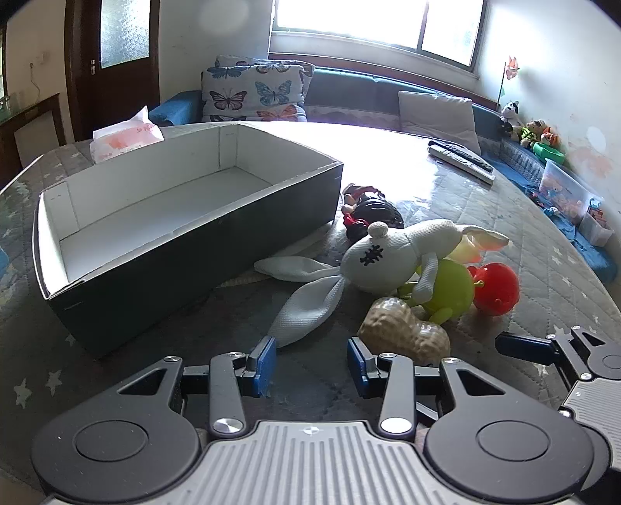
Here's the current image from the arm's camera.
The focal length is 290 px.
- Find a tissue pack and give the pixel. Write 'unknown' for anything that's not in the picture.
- <126, 134>
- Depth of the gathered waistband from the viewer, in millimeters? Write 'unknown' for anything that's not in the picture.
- unknown
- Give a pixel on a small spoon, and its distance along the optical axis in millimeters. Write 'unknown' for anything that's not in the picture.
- unknown
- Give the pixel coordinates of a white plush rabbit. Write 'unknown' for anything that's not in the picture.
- <392, 253>
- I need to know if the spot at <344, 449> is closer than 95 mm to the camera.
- Yes
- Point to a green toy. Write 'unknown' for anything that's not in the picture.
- <450, 291>
